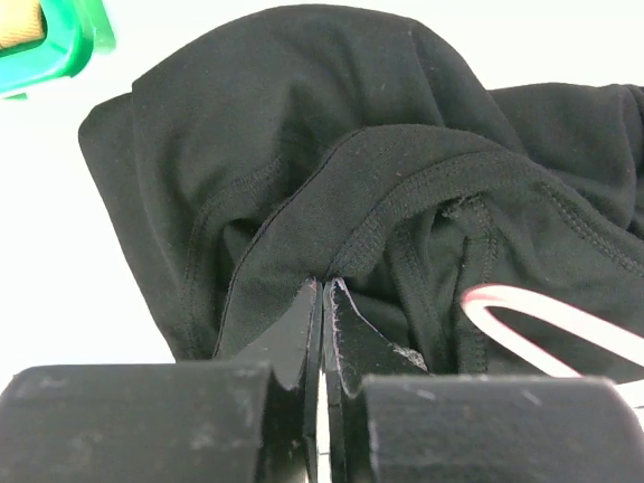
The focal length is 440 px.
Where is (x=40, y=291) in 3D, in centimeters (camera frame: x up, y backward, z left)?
(-2.9, -25.3, 16.4)

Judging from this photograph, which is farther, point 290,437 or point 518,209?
point 518,209

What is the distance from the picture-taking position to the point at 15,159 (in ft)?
0.75

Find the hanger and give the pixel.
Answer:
(561, 321)

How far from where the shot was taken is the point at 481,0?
0.652ft

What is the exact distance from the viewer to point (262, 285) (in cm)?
15.2

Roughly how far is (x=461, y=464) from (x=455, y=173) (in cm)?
13.3

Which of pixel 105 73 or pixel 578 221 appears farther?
pixel 105 73

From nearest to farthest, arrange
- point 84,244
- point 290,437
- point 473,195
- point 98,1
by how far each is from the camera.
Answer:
point 290,437 < point 473,195 < point 98,1 < point 84,244

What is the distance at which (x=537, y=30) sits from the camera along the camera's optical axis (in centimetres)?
20.2

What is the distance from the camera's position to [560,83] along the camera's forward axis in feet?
0.62

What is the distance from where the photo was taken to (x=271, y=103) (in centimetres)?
16.8

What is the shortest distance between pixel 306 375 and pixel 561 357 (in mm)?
172

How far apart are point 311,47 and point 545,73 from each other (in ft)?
0.39

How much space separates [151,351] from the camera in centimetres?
26.3

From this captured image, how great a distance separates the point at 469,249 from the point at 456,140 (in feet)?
0.16

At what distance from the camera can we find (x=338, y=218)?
0.15 meters

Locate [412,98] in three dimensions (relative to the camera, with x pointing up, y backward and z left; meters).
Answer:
(0.057, -0.174, -0.036)
